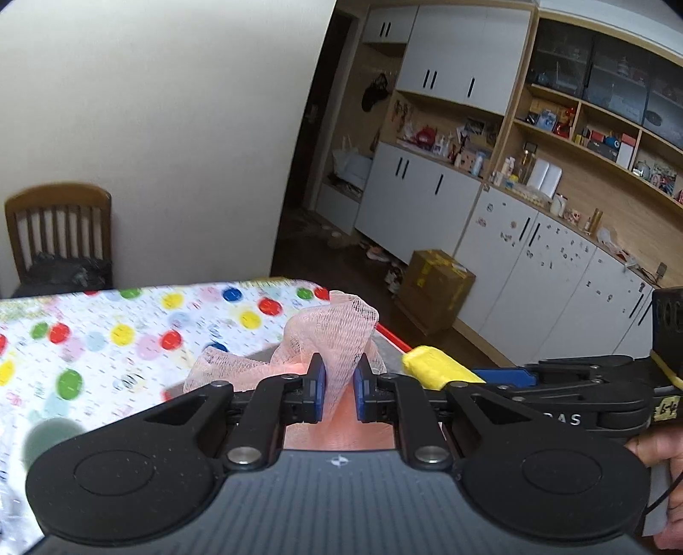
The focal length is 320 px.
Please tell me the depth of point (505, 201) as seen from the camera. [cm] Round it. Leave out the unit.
169
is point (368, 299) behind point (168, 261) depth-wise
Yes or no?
Yes.
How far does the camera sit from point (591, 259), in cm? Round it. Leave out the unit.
131
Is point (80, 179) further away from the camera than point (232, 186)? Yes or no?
No.
